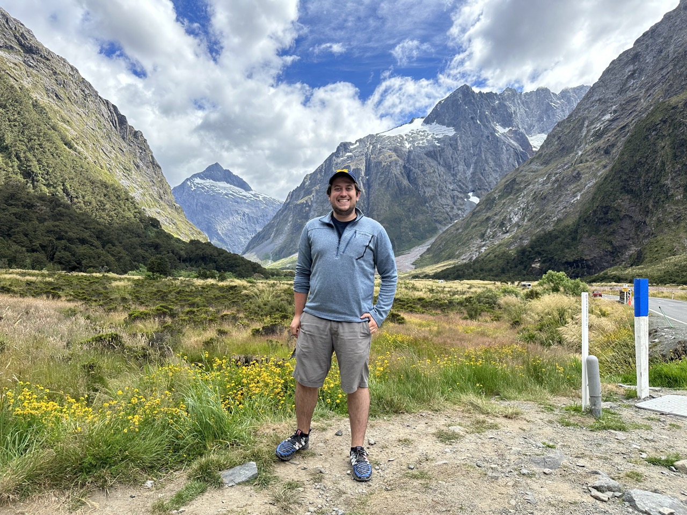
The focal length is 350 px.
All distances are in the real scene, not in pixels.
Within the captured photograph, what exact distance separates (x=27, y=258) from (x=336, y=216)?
48.5 meters

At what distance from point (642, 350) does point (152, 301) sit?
17.8 m

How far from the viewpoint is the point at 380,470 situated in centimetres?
311

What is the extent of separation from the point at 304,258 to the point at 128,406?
241 centimetres

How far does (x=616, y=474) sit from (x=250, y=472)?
3.08 m

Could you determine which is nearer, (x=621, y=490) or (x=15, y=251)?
(x=621, y=490)

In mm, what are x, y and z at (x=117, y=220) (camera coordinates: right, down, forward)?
(-50597, -8363, 78500)

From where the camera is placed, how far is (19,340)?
246 inches

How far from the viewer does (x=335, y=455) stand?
3.38 meters

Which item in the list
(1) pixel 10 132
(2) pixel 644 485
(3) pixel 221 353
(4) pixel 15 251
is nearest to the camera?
(2) pixel 644 485

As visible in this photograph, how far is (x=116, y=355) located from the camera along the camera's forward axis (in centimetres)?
626

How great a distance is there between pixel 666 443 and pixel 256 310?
13.7 metres

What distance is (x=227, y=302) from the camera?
1794 cm

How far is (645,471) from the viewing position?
9.87ft

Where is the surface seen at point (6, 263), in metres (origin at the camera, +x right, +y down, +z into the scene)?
(-34.42, 0.58, 35.78)

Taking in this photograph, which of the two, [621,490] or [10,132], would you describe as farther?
[10,132]

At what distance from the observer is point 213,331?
9711 mm

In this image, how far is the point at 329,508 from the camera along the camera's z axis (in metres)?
2.54

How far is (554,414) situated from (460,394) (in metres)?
1.18

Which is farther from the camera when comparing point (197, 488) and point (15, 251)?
point (15, 251)

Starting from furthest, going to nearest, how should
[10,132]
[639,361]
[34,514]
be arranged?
[10,132] → [639,361] → [34,514]

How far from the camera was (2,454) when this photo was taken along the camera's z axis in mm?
2805

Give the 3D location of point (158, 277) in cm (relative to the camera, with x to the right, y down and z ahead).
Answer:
(-1863, 197, 3528)
